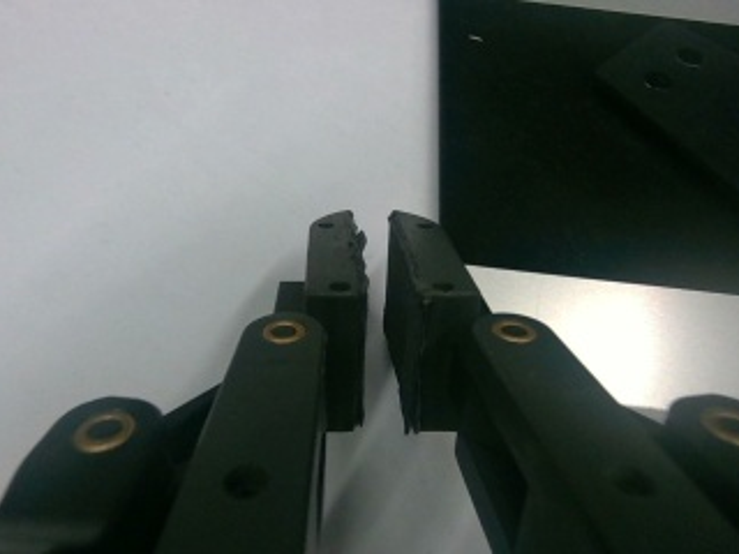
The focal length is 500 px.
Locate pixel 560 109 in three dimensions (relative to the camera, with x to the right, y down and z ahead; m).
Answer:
(0.053, -0.047, 0.142)

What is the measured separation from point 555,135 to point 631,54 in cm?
3.3

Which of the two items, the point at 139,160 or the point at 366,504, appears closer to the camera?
the point at 366,504

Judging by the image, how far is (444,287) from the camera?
7.7 cm

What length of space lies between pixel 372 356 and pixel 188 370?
0.036 m

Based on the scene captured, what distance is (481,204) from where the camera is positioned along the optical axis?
0.394 ft

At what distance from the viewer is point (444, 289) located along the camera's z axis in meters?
0.077

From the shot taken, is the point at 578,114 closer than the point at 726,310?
No

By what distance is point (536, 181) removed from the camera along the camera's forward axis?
0.132 m

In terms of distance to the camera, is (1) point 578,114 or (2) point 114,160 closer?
(2) point 114,160

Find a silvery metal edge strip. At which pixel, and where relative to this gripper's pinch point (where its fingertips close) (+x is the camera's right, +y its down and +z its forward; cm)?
(599, 328), offset (5.0, 1.5, 0.0)

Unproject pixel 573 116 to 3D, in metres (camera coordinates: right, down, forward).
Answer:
(0.057, -0.045, 0.142)

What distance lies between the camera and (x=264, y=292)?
102mm

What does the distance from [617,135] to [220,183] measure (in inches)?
4.22

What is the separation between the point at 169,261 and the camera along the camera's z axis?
10.9 cm

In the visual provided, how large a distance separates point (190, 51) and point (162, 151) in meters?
0.039

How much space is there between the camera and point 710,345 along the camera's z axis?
11.4 centimetres

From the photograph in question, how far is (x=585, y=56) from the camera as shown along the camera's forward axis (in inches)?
5.92
